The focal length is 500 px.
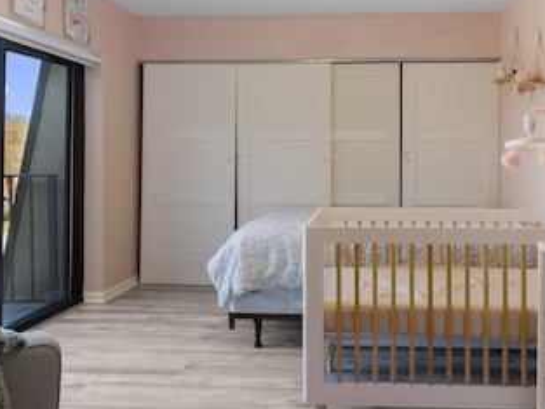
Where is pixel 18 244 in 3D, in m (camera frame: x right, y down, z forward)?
(-1.57, 0.23, 3.42)

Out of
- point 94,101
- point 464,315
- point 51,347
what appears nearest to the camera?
point 51,347

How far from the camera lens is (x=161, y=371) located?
2.68 metres

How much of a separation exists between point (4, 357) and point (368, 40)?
3.33 m

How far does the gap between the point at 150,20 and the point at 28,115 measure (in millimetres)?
1449

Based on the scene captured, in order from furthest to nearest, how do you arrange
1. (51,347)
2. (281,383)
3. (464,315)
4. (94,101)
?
(94,101) → (281,383) → (464,315) → (51,347)

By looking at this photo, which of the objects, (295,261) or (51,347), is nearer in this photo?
(51,347)

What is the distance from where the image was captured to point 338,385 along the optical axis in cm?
199

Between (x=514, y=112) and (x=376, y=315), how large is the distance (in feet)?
7.44

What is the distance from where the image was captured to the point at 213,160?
4269 millimetres

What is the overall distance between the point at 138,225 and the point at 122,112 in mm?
976

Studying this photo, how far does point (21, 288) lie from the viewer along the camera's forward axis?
3.47m

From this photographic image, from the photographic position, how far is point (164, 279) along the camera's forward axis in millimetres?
4409

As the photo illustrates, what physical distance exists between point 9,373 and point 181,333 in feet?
5.59

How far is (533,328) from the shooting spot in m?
1.89

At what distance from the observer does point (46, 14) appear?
10.3 feet

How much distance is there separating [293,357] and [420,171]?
1952 millimetres

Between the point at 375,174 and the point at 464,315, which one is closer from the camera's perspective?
the point at 464,315

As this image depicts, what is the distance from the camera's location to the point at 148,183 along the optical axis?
4.38 metres

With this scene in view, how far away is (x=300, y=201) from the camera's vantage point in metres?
4.15

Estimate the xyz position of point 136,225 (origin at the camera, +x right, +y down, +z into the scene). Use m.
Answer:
(-1.12, 0.16, 4.46)

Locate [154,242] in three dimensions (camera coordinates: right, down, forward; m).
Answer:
(-0.96, 0.30, 4.40)
